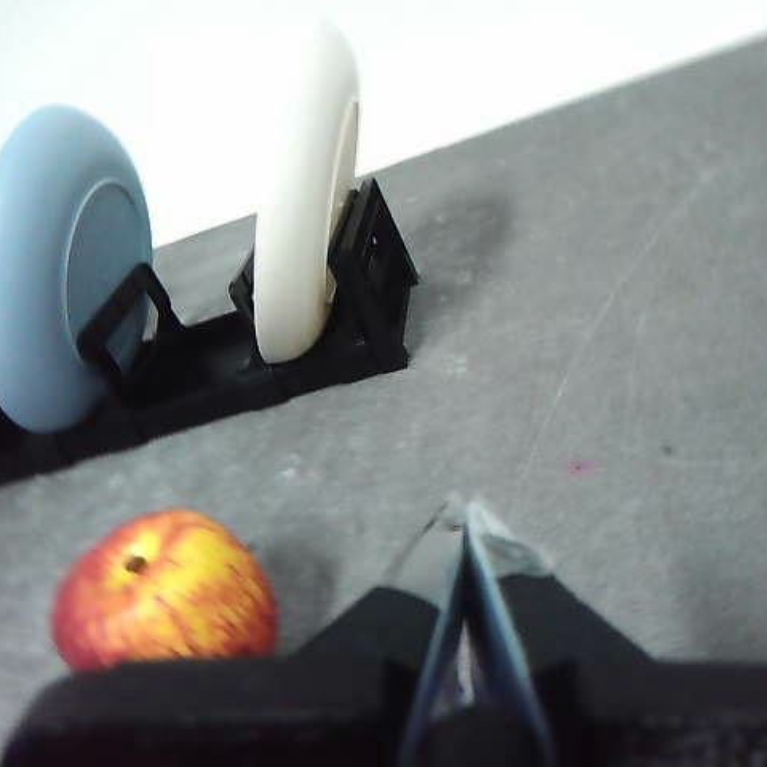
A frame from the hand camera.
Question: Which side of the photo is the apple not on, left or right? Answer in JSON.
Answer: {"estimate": "right"}

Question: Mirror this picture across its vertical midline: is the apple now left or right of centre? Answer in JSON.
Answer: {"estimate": "right"}

